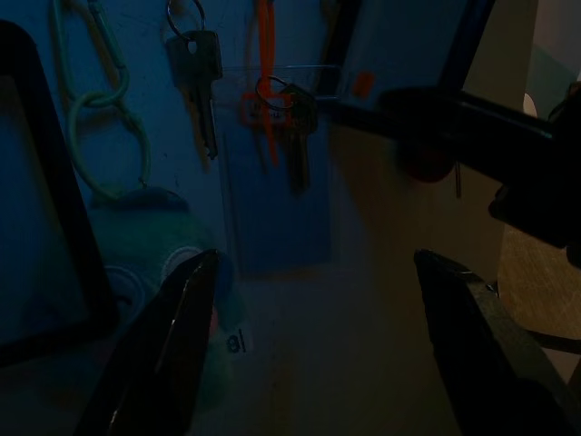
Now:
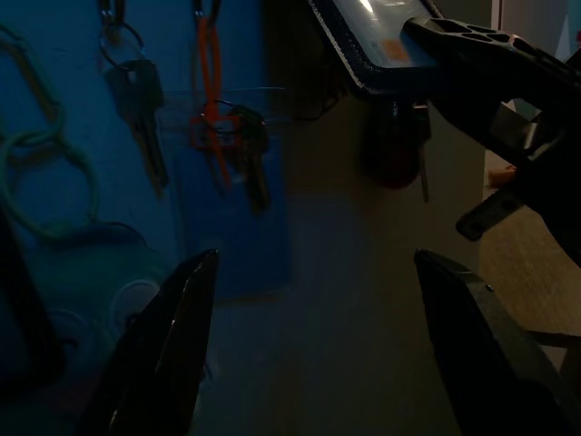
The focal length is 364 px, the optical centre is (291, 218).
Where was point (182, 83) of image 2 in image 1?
[238, 57]
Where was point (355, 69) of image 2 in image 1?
moved
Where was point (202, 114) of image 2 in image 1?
[255, 90]
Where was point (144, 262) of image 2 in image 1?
[193, 230]
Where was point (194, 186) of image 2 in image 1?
[240, 161]
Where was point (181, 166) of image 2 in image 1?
[230, 140]
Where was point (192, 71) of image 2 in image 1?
[249, 46]
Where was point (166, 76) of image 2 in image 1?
[224, 49]
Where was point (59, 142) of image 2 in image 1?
[120, 105]
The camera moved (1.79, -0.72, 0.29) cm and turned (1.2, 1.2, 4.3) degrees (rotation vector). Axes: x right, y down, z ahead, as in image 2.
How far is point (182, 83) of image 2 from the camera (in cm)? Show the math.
Same point in image 1: (238, 57)
Lens distortion: small
Without the rotation = (238, 57) rotated by (-1.2, -1.2, -4.3) degrees = (219, 70)
Parallax in x = 219 − 182 = 37 px
Pixels from centre = 219 − 291 = -72 px
Depth = (focal length × move right − pixels from centre × move ahead) ÷ parallax = (364 × 1.79 − (-72) × 0.29) ÷ 37 = (651.56 − (-20.88)) ÷ 37 = 672.44 ÷ 37 = 18.2 cm
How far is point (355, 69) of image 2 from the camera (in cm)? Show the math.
Same point in image 1: it moved, so can't triangulate
Depth ≈ 14.8 cm
